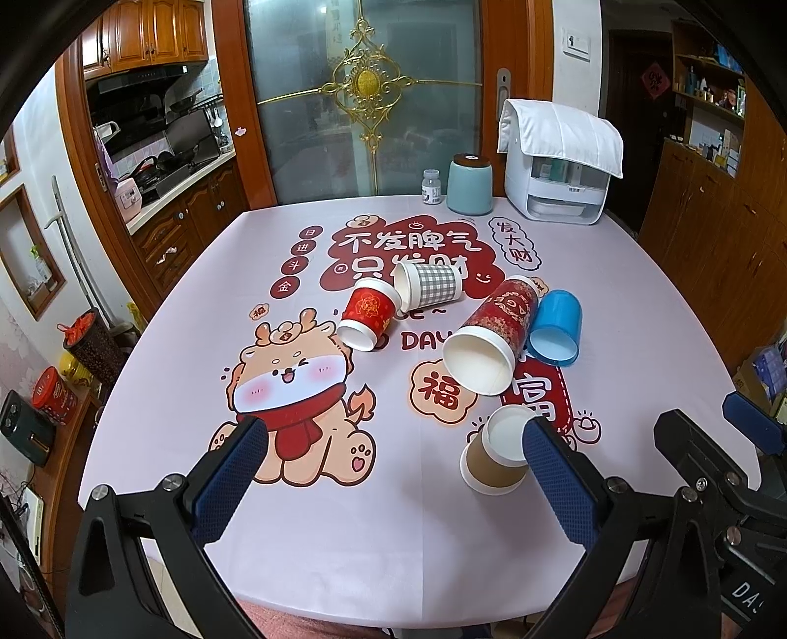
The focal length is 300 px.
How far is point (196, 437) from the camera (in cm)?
31.7
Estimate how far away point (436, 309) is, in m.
0.455
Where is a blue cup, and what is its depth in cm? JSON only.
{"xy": [556, 327], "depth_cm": 33.3}
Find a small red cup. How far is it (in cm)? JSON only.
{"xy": [367, 315], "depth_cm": 37.5}
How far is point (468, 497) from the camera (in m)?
0.266
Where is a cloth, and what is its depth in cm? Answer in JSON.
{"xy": [560, 132], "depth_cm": 47.2}
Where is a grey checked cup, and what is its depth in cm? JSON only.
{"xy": [429, 285], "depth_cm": 41.2}
